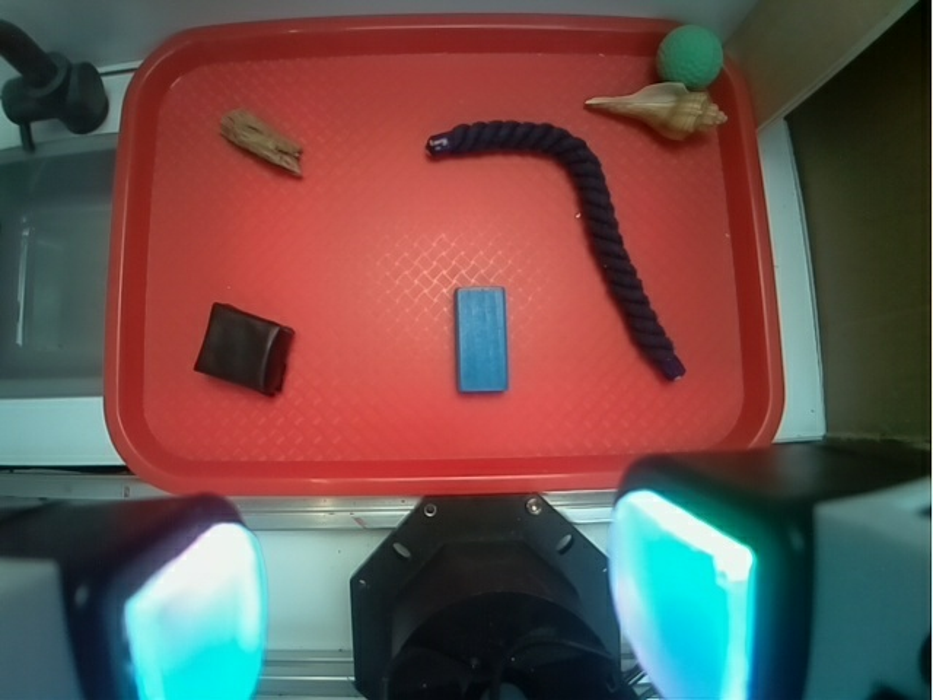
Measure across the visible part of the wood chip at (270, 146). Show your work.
Real size ≈ 5.6 cm
Edge pixels: (224, 118), (299, 163)
Size in pixels = √((299 − 224)² + (163 − 118)²) = 87 px
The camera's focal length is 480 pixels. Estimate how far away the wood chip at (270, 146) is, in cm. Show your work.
Depth = focal length × real size ÷ size in pixels = 480 × 5.6 ÷ 87 = 30.9 cm
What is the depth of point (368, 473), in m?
0.280
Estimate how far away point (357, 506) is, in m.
0.285
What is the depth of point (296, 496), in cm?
27.8
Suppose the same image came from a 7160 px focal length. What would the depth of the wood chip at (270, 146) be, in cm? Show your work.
Depth = focal length × real size ÷ size in pixels = 7160 × 5.6 ÷ 87 = 460.9 cm
